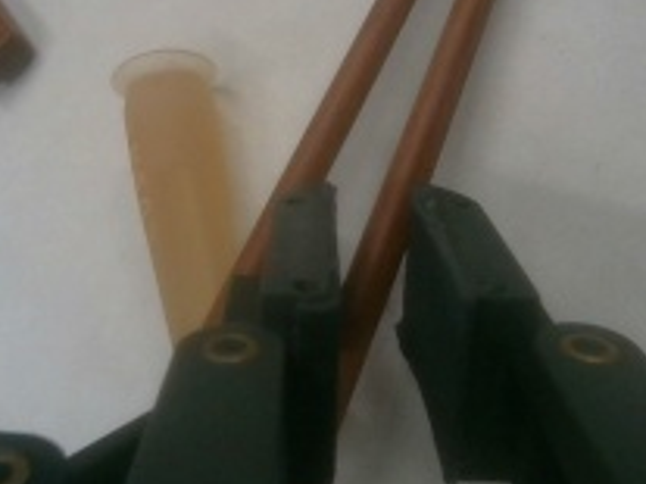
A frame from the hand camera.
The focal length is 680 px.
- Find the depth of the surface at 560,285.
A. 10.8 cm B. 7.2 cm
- A
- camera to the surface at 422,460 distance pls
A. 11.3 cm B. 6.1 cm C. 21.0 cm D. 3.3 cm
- A
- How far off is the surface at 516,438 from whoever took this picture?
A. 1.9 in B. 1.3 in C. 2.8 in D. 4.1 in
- C
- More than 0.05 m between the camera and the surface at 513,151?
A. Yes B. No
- A
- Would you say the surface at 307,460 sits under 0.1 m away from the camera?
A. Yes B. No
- A
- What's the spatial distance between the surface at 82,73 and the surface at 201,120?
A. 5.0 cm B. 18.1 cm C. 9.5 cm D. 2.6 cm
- A
